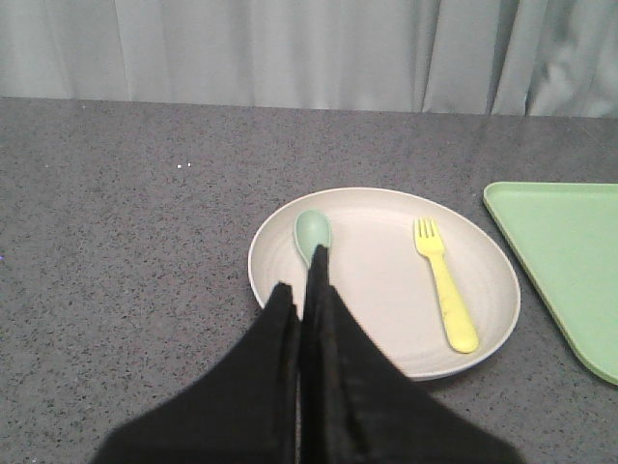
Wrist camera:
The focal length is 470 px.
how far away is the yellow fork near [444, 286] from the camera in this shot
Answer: The depth is 409 mm.
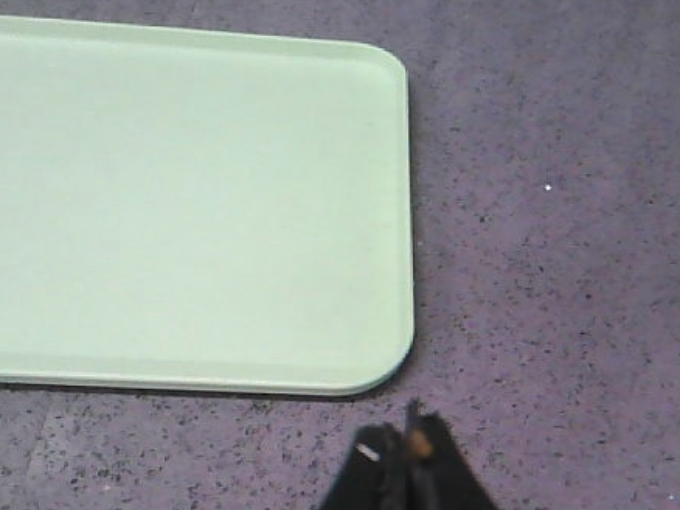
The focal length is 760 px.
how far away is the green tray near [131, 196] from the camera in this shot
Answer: The depth is 396 mm.
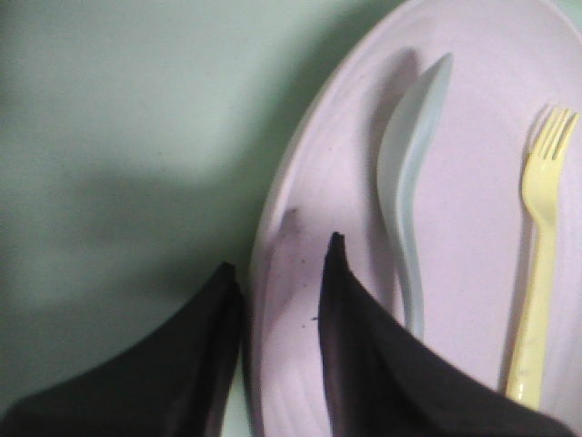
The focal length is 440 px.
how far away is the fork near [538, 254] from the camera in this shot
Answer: The depth is 216 mm.
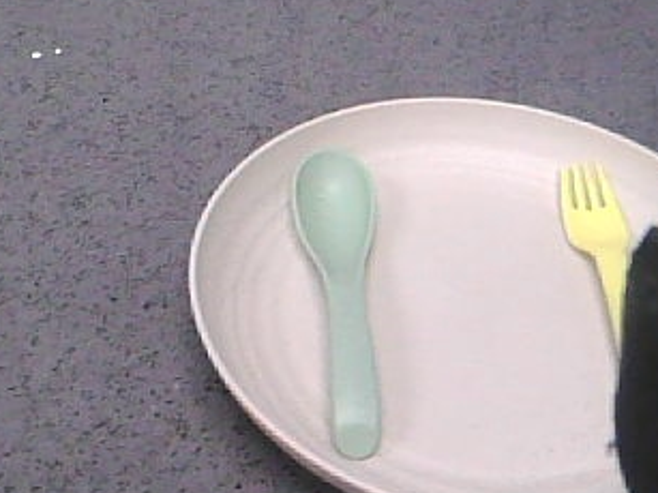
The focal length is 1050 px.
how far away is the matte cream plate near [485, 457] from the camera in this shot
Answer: The depth is 377 mm.
